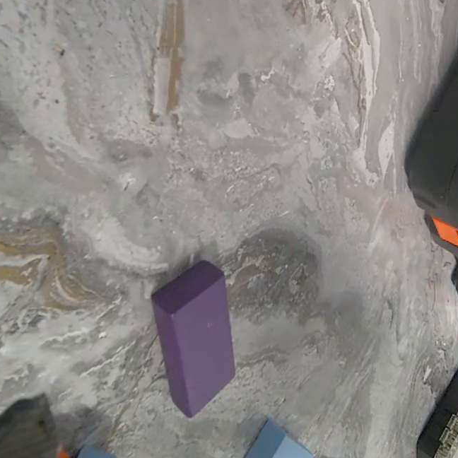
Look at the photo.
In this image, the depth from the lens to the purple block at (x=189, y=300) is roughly 19 centimetres.
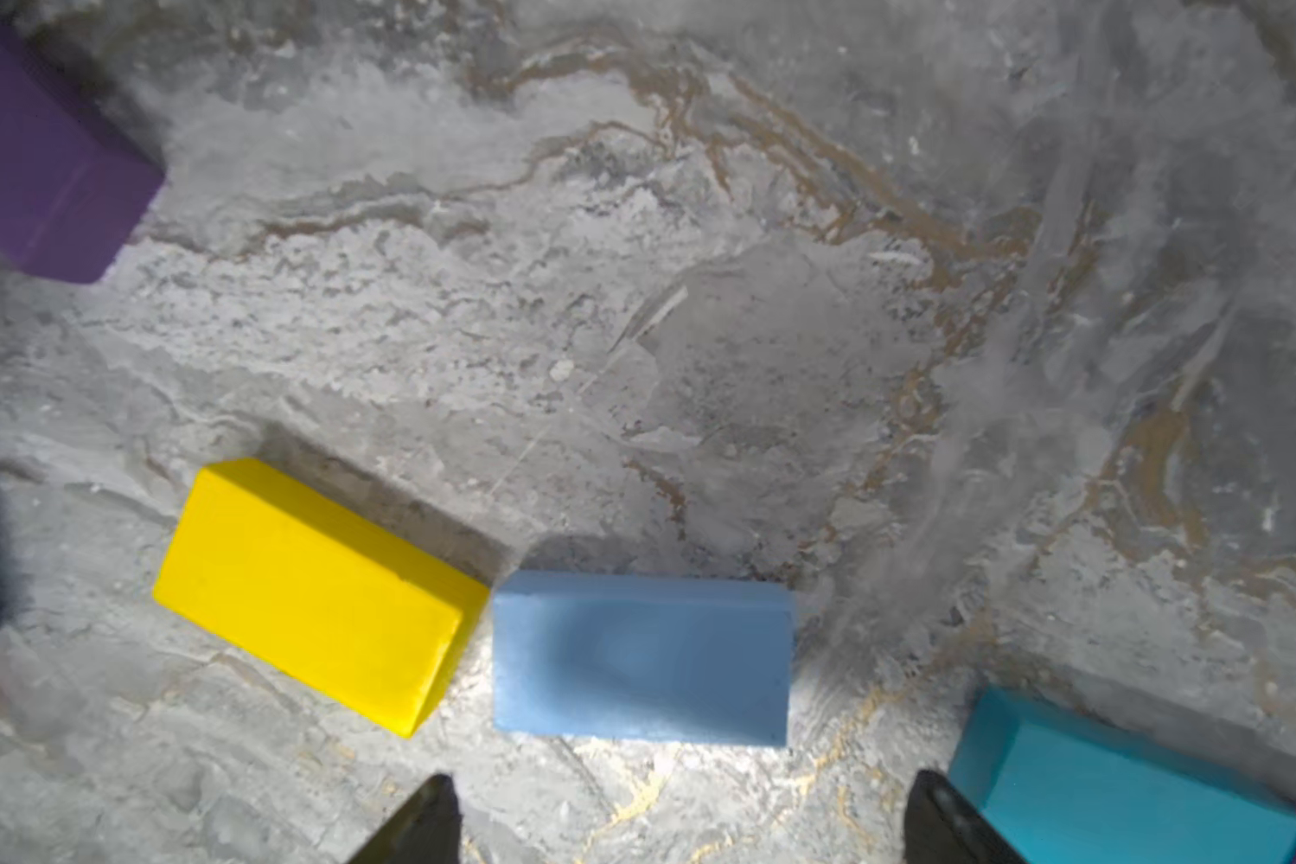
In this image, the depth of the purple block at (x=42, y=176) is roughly 11 centimetres.
